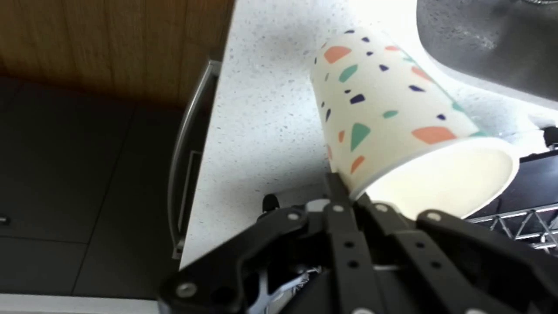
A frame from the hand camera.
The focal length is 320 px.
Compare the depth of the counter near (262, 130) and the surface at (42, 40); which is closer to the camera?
counter near (262, 130)

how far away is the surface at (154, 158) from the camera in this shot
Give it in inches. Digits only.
46.1

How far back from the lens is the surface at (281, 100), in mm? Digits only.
276

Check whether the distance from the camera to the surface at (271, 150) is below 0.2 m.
no

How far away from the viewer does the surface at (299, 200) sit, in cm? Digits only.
41.3

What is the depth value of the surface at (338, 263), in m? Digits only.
0.088

